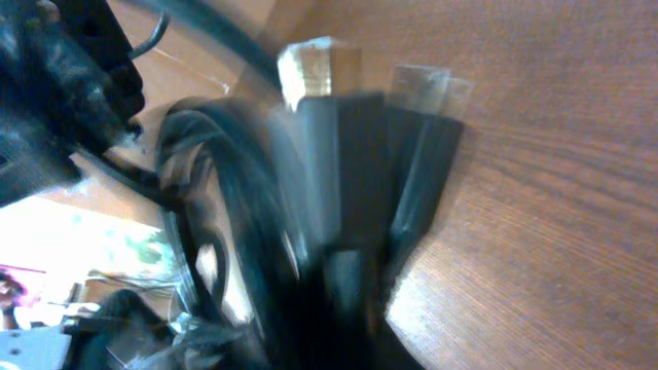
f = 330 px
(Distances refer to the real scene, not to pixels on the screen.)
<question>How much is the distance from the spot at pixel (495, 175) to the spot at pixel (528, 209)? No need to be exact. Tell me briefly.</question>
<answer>That's roughly 3 centimeters.</answer>
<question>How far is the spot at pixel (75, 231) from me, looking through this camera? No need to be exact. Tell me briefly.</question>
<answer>It's about 212 centimeters away.</answer>
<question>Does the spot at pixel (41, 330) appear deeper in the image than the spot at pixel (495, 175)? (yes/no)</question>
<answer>Yes</answer>
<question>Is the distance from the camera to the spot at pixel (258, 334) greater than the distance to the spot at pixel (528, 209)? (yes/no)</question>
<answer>No</answer>
